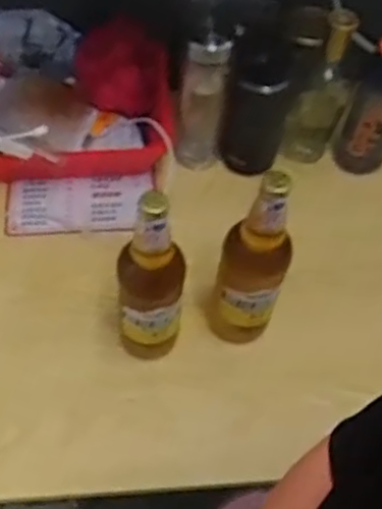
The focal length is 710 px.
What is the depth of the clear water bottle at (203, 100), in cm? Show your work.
Opposite edges: (211, 32), (191, 168)
Physical size ≈ 17.3 cm
Size in the image = √((211 - 191)² + (168 - 32)²) = 137 px
Distance from the camera = focal length · physical size / size in the image = 710 · 17.3 / 137 = 89.7 cm
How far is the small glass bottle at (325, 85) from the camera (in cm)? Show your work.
Opposite edges: (354, 12), (293, 160)
Physical size ≈ 20.2 cm
Size in the image = √((354 - 293)² + (160 - 12)²) = 160 px
Distance from the camera = focal length · physical size / size in the image = 710 · 20.2 / 160 = 89.6 cm
